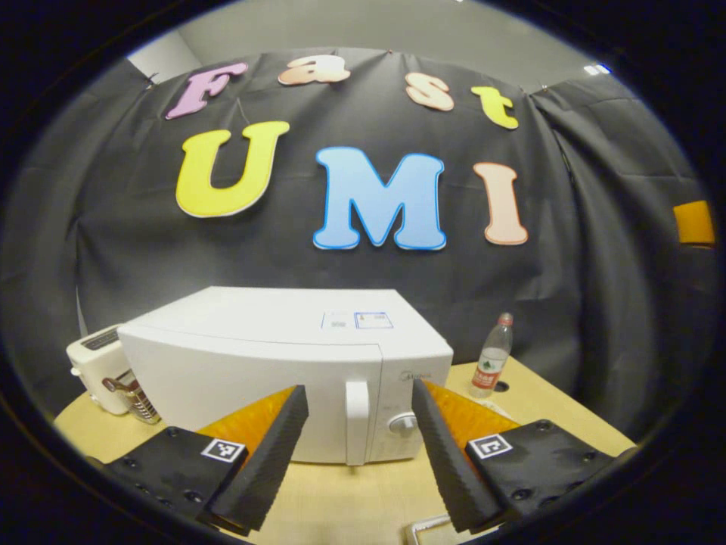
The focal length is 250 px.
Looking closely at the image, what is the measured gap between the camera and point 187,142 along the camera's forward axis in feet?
1.65

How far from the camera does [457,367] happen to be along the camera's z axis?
2.059ft

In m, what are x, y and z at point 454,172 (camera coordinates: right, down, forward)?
(0.278, -0.340, 0.636)

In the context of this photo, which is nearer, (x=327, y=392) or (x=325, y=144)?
(x=327, y=392)

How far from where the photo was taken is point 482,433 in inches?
2.92

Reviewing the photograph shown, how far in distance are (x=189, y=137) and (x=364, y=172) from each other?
1.949ft

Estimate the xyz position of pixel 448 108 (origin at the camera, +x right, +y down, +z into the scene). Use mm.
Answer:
(301, -646, 618)

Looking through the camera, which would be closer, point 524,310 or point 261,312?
point 261,312

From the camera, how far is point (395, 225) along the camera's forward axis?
629 millimetres

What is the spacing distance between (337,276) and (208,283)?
1.149ft

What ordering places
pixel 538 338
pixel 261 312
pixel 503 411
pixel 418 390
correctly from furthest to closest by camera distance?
pixel 538 338
pixel 503 411
pixel 261 312
pixel 418 390

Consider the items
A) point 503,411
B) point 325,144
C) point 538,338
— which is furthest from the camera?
point 538,338

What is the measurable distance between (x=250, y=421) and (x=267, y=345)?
145 mm

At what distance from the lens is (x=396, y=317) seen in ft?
1.09

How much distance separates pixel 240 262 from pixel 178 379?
413 mm

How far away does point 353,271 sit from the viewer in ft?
2.03

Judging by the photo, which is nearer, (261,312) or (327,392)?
(327,392)

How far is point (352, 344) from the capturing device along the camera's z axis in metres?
0.25

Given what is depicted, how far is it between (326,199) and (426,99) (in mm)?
556

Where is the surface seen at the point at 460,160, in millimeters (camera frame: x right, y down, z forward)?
(307, -395, 637)

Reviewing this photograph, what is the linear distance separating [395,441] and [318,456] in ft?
0.38

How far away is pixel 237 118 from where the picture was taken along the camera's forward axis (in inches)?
20.96

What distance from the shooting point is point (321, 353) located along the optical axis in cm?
22.3
